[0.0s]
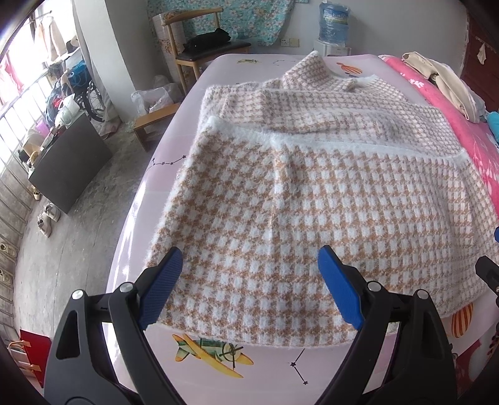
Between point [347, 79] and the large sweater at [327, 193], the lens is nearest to the large sweater at [327, 193].
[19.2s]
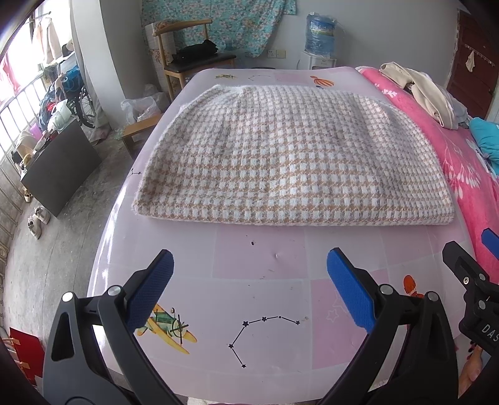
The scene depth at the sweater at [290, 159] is 21 cm.
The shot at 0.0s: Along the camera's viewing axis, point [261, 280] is 13 cm out.
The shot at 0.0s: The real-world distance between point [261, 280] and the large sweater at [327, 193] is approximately 9 cm.
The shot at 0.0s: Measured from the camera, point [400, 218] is 13 cm away.
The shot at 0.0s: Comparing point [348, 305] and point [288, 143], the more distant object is point [288, 143].
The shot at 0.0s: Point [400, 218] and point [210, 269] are 16 cm apart.
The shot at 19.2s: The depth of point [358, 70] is 54 cm.
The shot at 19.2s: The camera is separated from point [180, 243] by 20 cm.
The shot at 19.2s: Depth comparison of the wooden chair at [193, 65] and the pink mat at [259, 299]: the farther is the wooden chair.
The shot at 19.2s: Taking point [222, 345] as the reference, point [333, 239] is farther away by 6 cm.
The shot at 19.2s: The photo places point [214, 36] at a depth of 122 cm.
